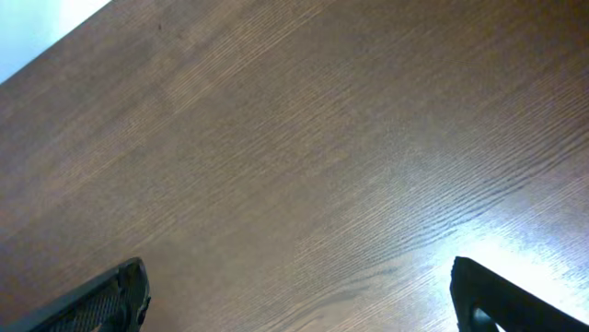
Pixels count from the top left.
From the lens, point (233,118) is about 32.6 cm away.
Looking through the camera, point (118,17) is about 33.0 cm away.
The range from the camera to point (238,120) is 32.6 cm.
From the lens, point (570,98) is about 30.2 cm away.
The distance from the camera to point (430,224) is 31.6 cm.
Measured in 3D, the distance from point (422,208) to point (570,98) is 18.5 cm.
